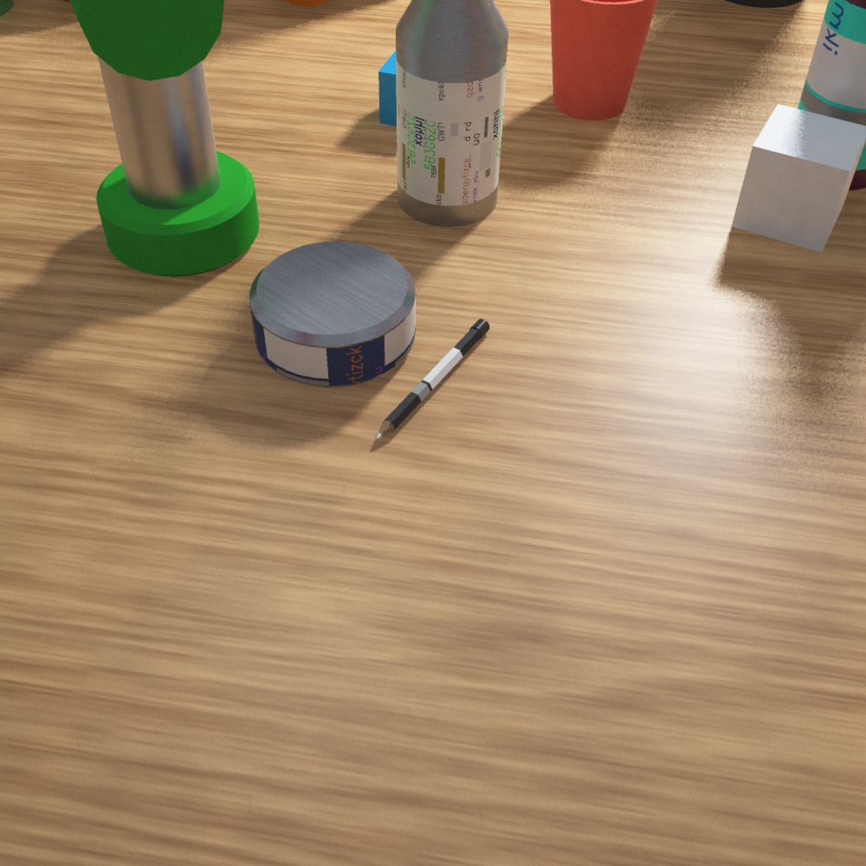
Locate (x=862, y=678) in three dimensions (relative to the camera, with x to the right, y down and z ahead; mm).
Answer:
(172, 98, 414)

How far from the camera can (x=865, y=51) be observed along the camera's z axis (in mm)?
597

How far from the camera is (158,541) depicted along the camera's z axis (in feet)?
1.498

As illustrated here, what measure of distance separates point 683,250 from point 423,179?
0.522 feet

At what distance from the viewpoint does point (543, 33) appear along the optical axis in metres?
0.810

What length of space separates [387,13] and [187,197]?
0.346 metres

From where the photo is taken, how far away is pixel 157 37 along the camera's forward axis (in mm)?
495

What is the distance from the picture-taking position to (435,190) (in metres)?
0.609

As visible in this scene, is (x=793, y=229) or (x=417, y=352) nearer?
(x=417, y=352)

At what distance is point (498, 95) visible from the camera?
581 millimetres

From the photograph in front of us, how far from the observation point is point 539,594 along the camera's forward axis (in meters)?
0.440

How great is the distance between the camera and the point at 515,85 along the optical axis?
0.751 m

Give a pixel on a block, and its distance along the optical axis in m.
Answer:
(798, 177), 0.590 m

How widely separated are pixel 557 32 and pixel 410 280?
25.5 centimetres

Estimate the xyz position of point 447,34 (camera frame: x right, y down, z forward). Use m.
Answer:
(0.008, -0.210, 0.546)

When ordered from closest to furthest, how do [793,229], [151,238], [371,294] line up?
[371,294] → [151,238] → [793,229]

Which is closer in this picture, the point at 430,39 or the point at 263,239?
the point at 430,39

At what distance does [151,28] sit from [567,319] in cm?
25.6
